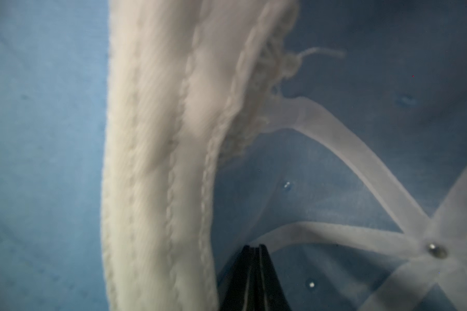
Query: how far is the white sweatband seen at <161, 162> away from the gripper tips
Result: 7.0 cm
